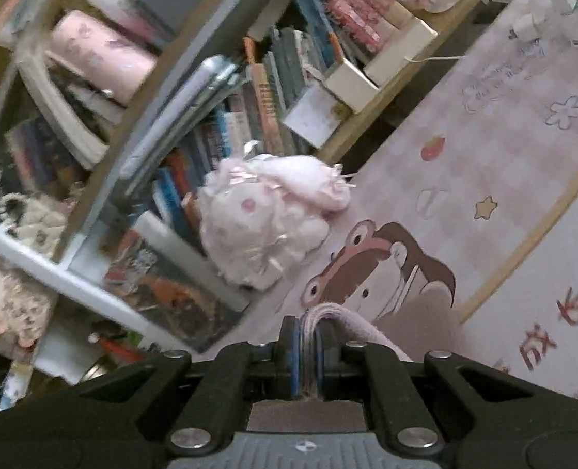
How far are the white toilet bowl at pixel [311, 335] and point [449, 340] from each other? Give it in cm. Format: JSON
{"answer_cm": null}

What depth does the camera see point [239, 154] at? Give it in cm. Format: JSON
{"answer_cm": 61.6}

